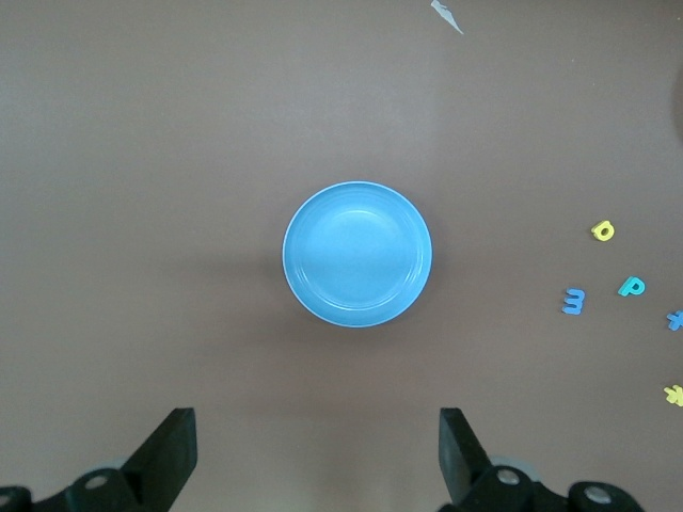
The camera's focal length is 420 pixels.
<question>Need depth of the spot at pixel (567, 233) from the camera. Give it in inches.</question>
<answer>Around 22.5 in.</answer>
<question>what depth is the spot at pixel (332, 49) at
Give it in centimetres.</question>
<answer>It's about 51.6 cm away.</answer>
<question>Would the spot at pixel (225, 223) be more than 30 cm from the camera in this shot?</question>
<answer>yes</answer>
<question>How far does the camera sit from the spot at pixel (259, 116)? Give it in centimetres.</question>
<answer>It's roughly 53.0 cm from the lens.</answer>
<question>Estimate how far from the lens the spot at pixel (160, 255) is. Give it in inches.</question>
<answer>I'd estimate 22.2 in.</answer>
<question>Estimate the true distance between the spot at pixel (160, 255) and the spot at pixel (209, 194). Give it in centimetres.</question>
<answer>Straight line: 10.9 cm.</answer>
